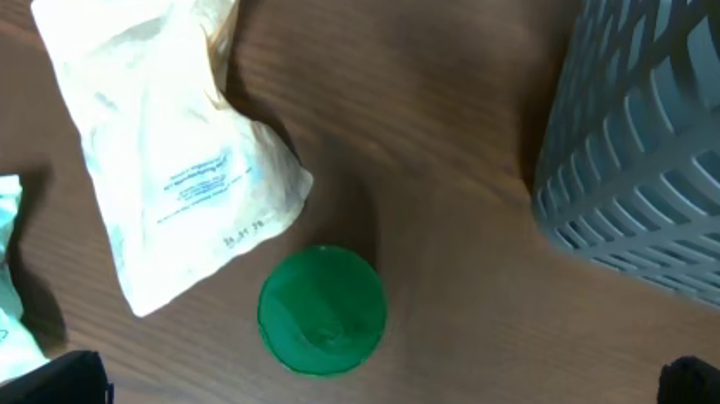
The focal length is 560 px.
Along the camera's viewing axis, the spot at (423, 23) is 42.4 centimetres out.
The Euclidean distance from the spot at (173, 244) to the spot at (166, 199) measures 2.7 centimetres.
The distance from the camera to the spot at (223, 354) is 35.3 centimetres.
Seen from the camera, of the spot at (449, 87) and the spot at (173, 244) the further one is the spot at (449, 87).
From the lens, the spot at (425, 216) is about 38.5 centimetres away.
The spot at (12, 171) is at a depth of 37.1 centimetres.
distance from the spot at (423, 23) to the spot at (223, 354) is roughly 27.6 centimetres
